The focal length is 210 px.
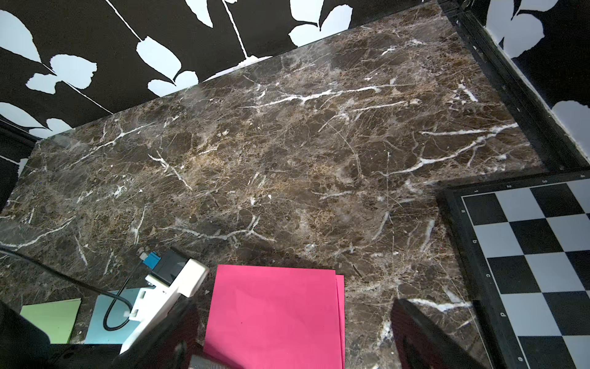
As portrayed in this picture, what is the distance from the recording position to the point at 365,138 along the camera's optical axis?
33.7 cm

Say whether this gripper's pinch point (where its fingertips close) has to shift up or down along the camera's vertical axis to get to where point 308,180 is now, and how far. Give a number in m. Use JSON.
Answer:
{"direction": "up", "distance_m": 0.063}

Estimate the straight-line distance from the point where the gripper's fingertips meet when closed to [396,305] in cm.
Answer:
4.6

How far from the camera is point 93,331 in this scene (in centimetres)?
33.7

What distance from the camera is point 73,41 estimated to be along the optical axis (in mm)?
436

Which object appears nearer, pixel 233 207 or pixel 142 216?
pixel 233 207

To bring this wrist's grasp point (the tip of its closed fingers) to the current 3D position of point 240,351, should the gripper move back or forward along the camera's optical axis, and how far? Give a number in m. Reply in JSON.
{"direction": "forward", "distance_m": 0.126}

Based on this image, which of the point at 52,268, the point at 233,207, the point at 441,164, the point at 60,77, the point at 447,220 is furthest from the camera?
the point at 60,77

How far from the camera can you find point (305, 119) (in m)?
0.384

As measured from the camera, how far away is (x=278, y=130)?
391 millimetres

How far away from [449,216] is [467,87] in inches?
7.91

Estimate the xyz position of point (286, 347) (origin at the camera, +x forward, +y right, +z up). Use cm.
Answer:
(22.1, -0.5, -15.7)

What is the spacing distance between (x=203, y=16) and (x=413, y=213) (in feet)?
1.689

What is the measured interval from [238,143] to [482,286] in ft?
1.306

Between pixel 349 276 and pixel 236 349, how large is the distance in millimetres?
153

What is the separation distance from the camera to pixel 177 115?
1.596 feet

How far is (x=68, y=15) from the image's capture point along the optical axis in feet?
1.306

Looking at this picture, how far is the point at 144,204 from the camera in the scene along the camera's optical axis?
1.350 ft

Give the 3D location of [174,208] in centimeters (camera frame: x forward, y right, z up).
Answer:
(38.7, -22.0, -3.4)

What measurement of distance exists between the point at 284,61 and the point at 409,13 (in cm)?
26.5

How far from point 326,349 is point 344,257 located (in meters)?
0.100

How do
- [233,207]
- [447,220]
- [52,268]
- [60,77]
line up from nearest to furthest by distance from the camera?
[447,220] → [233,207] → [52,268] → [60,77]

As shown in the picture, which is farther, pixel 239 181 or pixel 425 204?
pixel 239 181

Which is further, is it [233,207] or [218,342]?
[233,207]

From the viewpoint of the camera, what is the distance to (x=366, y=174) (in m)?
0.314

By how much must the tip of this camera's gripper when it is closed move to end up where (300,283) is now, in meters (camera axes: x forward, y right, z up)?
(0.151, 0.009, -0.054)

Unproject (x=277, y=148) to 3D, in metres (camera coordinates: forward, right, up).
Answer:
(0.375, -0.025, 0.068)
